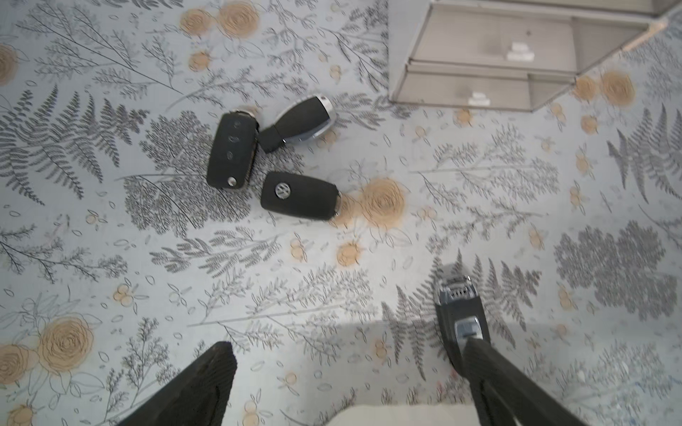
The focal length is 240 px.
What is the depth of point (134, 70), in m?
0.222
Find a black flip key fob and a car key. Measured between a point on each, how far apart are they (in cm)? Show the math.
Black flip key fob: pixel (233, 151), depth ≈ 20.3 cm
Car key: pixel (309, 119), depth ≈ 21.4 cm
Offset in the image plane ≈ 7.0 cm
Depth offset = 21.4 − 20.3 = 1.1 cm
Total distance = √(offset in the image plane² + depth offset²) = √(7.0² + 1.1²) = 7.1 cm
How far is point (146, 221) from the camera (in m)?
0.206
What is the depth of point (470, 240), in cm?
22.7
